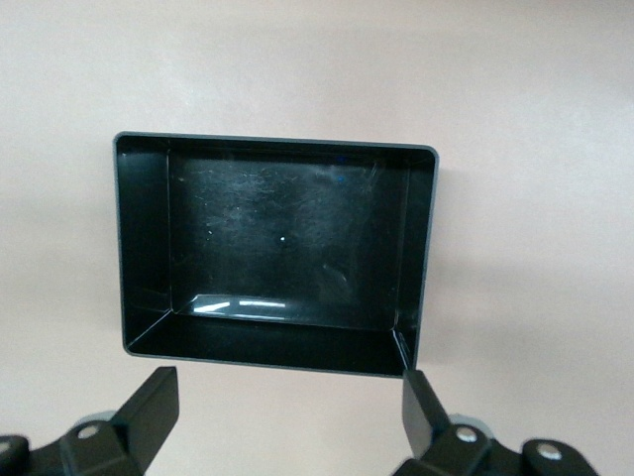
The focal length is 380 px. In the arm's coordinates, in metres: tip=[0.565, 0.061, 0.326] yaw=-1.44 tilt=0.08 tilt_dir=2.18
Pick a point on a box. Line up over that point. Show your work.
Box: at (271, 252)
Where the gripper would land: (327, 246)
Error right in the picture ≈ -0.071 m
Error up in the picture ≈ -0.007 m
Picture right, in the arm's axes = (cos(yaw), sin(yaw)) = (cos(-1.44), sin(-1.44)) = (0.130, -0.991)
Picture up, in the arm's axes = (-sin(yaw), cos(yaw)) = (0.991, 0.130)
Move = error right · picture right + error up · picture up = -0.071 · (0.130, -0.991) + (-0.007) · (0.991, 0.130) = (-0.016, 0.069) m
New position = tip + move = (0.565, 0.061) + (-0.016, 0.069) = (0.549, 0.130) m
Distance to move = √((-0.016)² + 0.069²) = 0.071 m
Lined up before the move (within 0.02 m)? 0.071 ≥ 0.02, so no
